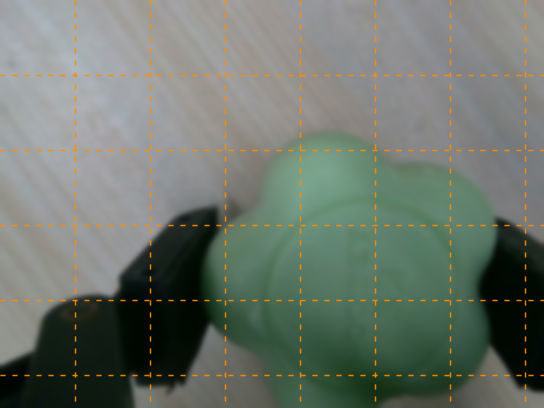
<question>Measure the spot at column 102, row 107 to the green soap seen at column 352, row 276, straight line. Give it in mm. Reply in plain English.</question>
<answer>They're about 83 mm apart.</answer>
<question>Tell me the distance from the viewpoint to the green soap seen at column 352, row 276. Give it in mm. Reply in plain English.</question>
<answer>Close to 68 mm.</answer>
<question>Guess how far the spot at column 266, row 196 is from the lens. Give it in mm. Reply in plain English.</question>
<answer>About 75 mm from the camera.</answer>
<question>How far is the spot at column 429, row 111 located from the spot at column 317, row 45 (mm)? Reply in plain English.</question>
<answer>Roughly 36 mm.</answer>
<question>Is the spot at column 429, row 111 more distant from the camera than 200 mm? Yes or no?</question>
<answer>No</answer>
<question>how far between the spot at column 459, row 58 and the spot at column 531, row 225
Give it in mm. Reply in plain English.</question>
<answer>I get 53 mm.</answer>
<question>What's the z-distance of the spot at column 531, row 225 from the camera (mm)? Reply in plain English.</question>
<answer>I'd estimate 103 mm.</answer>
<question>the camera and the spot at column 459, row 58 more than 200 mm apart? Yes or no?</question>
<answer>No</answer>
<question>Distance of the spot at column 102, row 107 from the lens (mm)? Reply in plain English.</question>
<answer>Depth: 106 mm.</answer>
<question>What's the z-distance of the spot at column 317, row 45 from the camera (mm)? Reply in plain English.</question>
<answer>The depth is 101 mm.</answer>
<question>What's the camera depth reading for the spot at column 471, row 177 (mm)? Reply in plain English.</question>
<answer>Somewhere near 102 mm.</answer>
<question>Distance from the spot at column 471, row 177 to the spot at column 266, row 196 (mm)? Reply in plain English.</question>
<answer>Approximately 65 mm.</answer>
